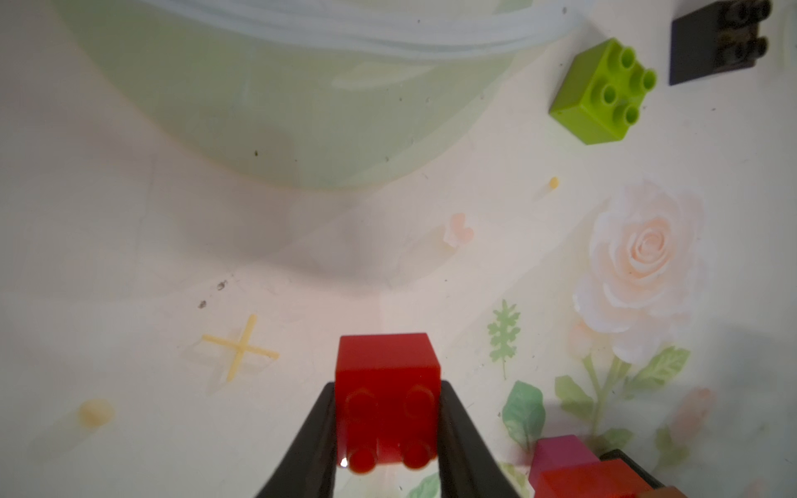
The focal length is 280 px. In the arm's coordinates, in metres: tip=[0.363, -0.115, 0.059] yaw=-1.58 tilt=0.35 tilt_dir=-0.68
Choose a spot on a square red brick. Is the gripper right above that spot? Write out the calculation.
Square red brick: at (387, 374)
Spot straight below the gripper: (390, 399)
Gap right in the picture ≈ -0.004 m
Gap up in the picture ≈ 0.019 m
Picture right, in the arm's axes = (cos(yaw), sin(yaw)) = (cos(-1.58), sin(-1.58)) = (-0.009, -1.000)
Picture up, in the arm's axes = (-sin(yaw), cos(yaw)) = (1.000, -0.009)
Move = gap right · picture right + gap up · picture up = -0.004 · (-0.009, -1.000) + 0.019 · (1.000, -0.009) = (0.019, 0.004) m
New position = tip + move = (0.363, -0.115) + (0.019, 0.004) = (0.382, -0.111) m
Length of the move = √(0.019² + 0.004²) = 0.019 m
Lined up (within 0.02 m)? 0.019 < 0.02, so yes
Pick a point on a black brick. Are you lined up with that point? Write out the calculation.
Black brick: at (716, 43)
Spot straight below the gripper: (390, 399)
Gap right in the picture ≈ 0.180 m
Gap up in the picture ≈ 0.132 m
Picture right, in the arm's axes = (cos(yaw), sin(yaw)) = (cos(-1.58), sin(-1.58)) = (-0.009, -1.000)
Picture up, in the arm's axes = (-sin(yaw), cos(yaw)) = (1.000, -0.009)
Move = gap right · picture right + gap up · picture up = 0.180 · (-0.009, -1.000) + 0.132 · (1.000, -0.009) = (0.130, -0.181) m
New position = tip + move = (0.363, -0.115) + (0.130, -0.181) = (0.493, -0.296) m
Length of the move = √(0.130² + (-0.181)²) = 0.223 m
Lined up (within 0.02 m)? 0.223 ≥ 0.02, so no
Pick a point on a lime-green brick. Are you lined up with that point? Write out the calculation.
Lime-green brick: at (603, 97)
Spot straight below the gripper: (390, 399)
Gap right in the picture ≈ 0.114 m
Gap up in the picture ≈ 0.104 m
Picture right, in the arm's axes = (cos(yaw), sin(yaw)) = (cos(-1.58), sin(-1.58)) = (-0.009, -1.000)
Picture up, in the arm's axes = (-sin(yaw), cos(yaw)) = (1.000, -0.009)
Move = gap right · picture right + gap up · picture up = 0.114 · (-0.009, -1.000) + 0.104 · (1.000, -0.009) = (0.103, -0.115) m
New position = tip + move = (0.363, -0.115) + (0.103, -0.115) = (0.466, -0.230) m
Length of the move = √(0.103² + (-0.115)²) = 0.154 m
Lined up (within 0.02 m)? 0.154 ≥ 0.02, so no
